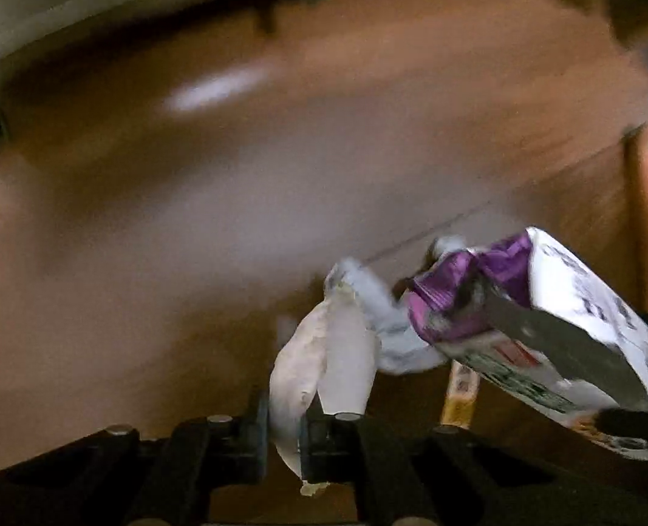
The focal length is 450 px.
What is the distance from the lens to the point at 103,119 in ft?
1.005

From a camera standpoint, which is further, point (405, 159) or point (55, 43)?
point (405, 159)

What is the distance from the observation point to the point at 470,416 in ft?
1.208

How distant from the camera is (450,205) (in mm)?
379

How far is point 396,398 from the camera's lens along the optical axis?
351 mm

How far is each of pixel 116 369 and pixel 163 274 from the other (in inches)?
3.05

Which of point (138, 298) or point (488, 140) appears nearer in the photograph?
point (138, 298)

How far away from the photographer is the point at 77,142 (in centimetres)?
30.0

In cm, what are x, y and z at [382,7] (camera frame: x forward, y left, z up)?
(38.0, -6.0, 24.2)

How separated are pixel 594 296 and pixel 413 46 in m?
0.318

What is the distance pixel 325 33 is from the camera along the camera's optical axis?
1.184ft

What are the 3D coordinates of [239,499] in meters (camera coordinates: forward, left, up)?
(0.311, 0.062, -0.181)

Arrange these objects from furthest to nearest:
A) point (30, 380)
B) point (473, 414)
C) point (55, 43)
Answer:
point (473, 414) > point (30, 380) > point (55, 43)

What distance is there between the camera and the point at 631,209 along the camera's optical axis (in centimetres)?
45.5

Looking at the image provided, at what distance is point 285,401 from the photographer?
12.1cm

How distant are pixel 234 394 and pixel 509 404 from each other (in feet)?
0.817

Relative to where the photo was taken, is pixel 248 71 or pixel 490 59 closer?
pixel 248 71

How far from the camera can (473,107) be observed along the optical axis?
0.396m

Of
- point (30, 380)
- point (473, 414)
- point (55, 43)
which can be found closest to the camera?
point (55, 43)

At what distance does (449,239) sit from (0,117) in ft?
1.251

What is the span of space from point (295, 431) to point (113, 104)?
299mm

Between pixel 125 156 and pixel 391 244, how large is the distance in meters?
0.217

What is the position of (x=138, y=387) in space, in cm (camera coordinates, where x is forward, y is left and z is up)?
(29.9, 13.3, -9.0)
